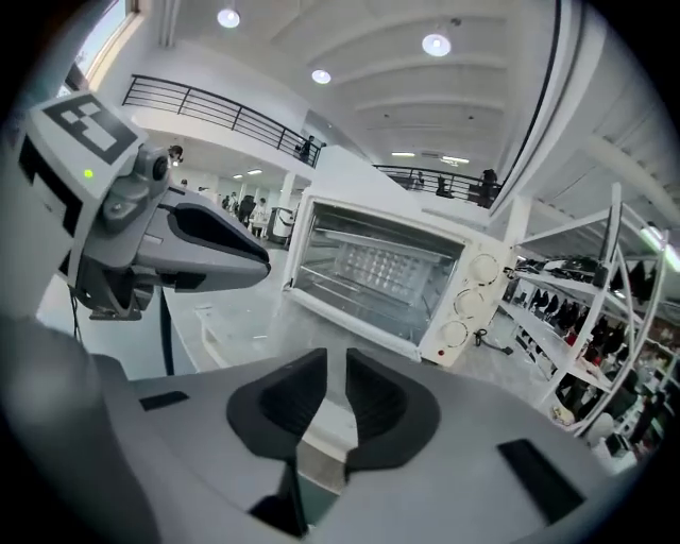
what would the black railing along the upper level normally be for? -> keeping people from falling off
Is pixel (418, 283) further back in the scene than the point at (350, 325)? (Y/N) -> Y
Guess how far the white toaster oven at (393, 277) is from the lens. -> 52.8 cm
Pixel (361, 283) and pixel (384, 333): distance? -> 26.2 cm
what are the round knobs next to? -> the glass front of the oven
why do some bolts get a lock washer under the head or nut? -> it helps keep the bolt from working loose when things vibrate.
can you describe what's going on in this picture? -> it's a fisheye view from a gripper with dark fingertips, looking at a white appliance with a glass front and three knobs. another grey gripper with black and white square markers reaches in from the left. behind them is a big bright hall with an upper walkway, ceiling lights and white shelving on the right.
